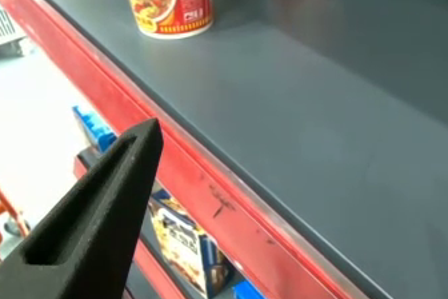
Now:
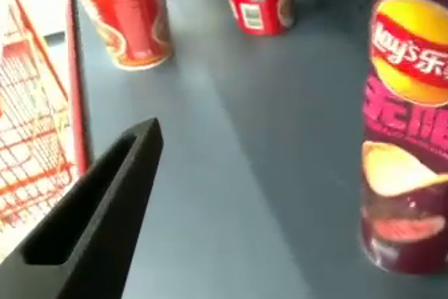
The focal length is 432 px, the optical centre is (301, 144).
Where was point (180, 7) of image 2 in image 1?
out of view
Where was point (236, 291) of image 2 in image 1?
out of view
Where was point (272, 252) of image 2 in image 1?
out of view
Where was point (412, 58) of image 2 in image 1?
out of view
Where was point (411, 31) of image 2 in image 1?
out of view
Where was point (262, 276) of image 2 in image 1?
out of view
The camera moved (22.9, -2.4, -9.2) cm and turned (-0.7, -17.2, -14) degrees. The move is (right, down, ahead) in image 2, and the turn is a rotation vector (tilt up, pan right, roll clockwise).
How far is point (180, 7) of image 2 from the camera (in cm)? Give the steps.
Same point in image 1: out of view, so can't triangulate
Estimated depth ≈ 56.9 cm
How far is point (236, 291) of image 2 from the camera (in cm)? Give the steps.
Same point in image 1: out of view, so can't triangulate
Estimated depth ≈ 29.0 cm
